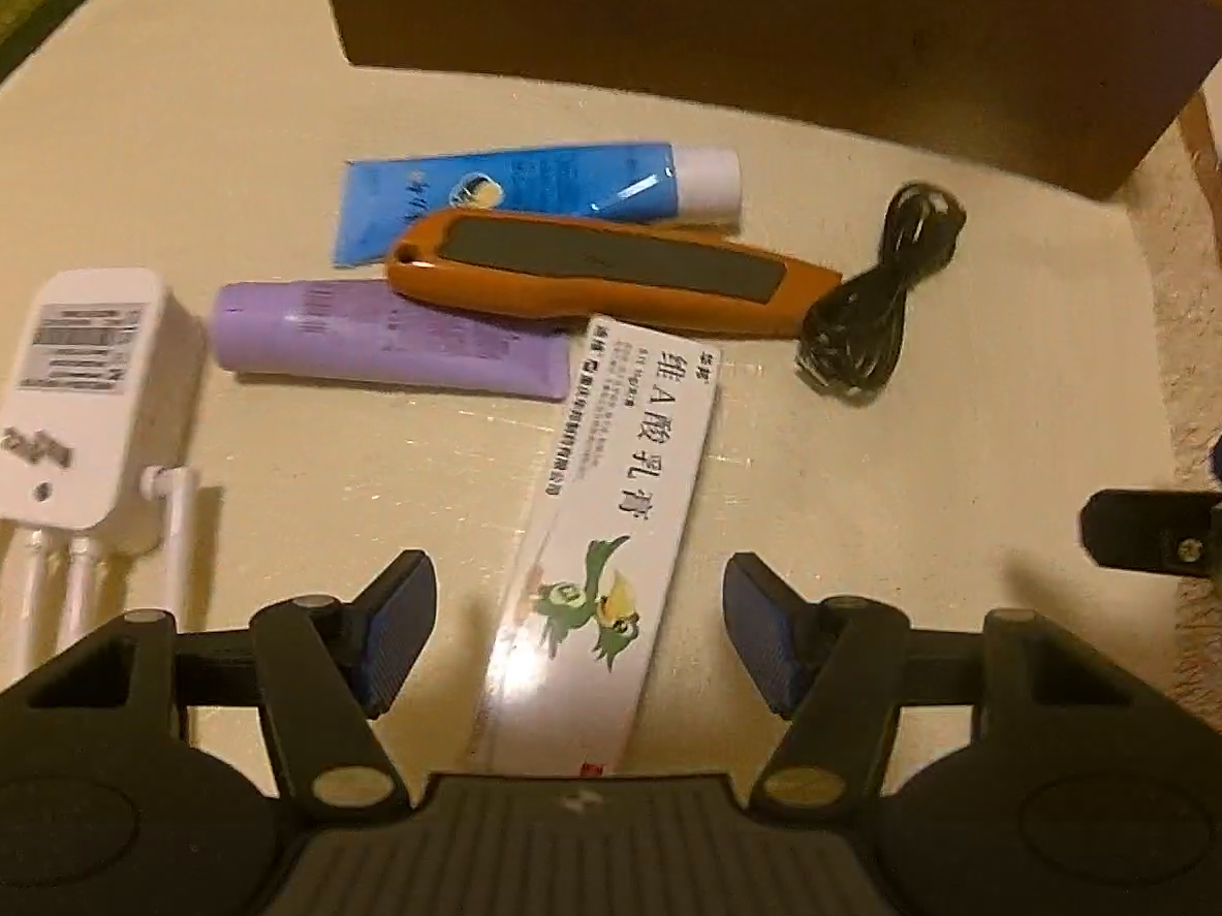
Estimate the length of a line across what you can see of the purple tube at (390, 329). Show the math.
Real size: about 2.8 cm
Opposite edges: (386, 387), (394, 293)
Size in pixels = sqrt((394 - 386)^2 + (387 - 293)^2) = 94 px
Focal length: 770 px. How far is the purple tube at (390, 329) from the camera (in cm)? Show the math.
Distance from the camera = focal length * real size / size in pixels = 770 * 2.8 / 94 = 22.9 cm
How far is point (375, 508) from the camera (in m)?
0.219
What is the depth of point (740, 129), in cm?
28.3
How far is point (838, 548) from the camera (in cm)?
21.6
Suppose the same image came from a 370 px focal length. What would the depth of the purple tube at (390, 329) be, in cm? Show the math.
Distance from the camera = focal length * real size / size in pixels = 370 * 2.8 / 94 = 11.0 cm
